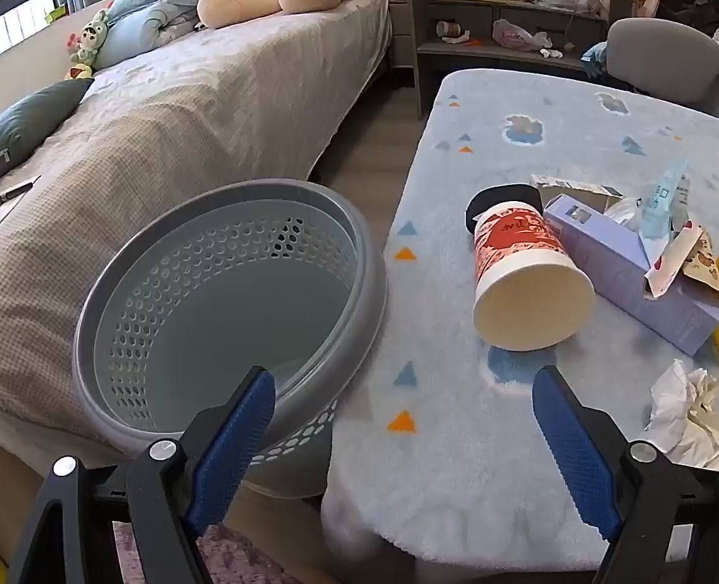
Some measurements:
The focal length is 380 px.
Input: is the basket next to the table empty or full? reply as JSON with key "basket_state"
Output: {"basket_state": "empty"}
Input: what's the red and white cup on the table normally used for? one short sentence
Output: It's used for holding drinks.
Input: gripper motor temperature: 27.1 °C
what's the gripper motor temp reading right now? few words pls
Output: 27.1 °C
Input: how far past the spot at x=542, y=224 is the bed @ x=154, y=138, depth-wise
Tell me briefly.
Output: by 0.280 meters
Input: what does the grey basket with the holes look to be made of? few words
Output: Moulded plastic
